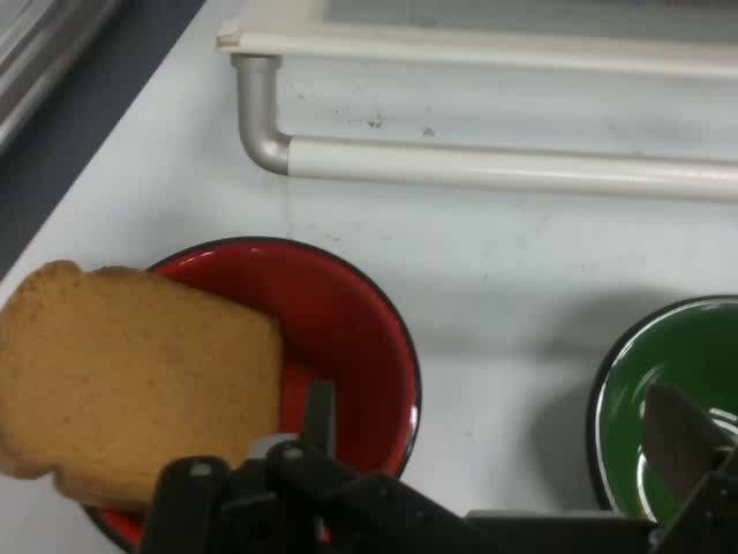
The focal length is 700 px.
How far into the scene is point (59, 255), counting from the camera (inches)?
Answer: 16.2 in
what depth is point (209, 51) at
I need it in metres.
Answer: 0.494 m
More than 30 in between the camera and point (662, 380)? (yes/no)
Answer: no
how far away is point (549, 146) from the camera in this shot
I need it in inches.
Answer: 18.6 in
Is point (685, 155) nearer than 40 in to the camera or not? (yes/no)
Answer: yes
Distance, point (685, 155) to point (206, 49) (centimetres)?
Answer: 33.6 cm
